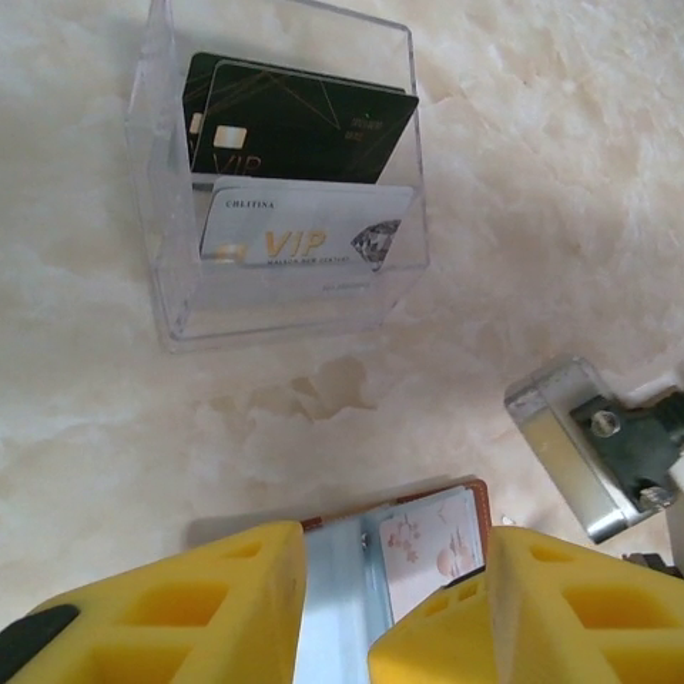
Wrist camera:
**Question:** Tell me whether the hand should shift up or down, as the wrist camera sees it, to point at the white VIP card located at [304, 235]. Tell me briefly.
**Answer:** Up, as the camera sees it.

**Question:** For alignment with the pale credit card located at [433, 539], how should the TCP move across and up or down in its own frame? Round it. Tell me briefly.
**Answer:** You'd move 2 centimeters to the right and 13 centimeters down.

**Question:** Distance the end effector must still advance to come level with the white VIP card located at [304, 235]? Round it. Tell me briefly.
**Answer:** Around 15 centimeters to go.

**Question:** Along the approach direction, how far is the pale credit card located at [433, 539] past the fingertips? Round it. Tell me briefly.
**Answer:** 13 centimeters ahead.

